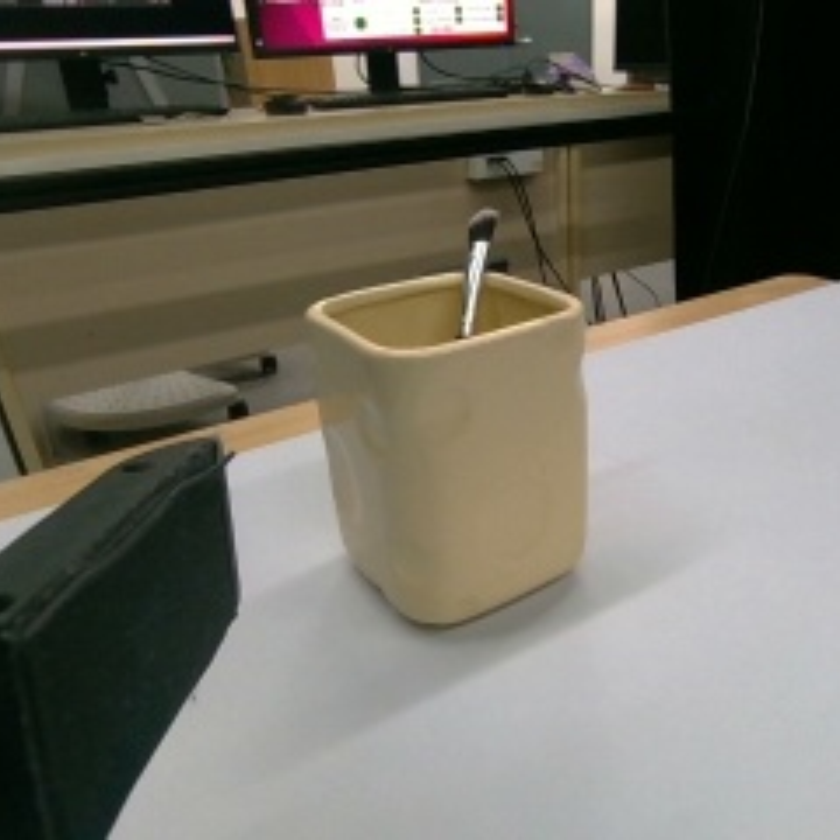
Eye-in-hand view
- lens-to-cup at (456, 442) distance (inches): 10
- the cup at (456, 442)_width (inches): 4
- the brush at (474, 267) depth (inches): 12
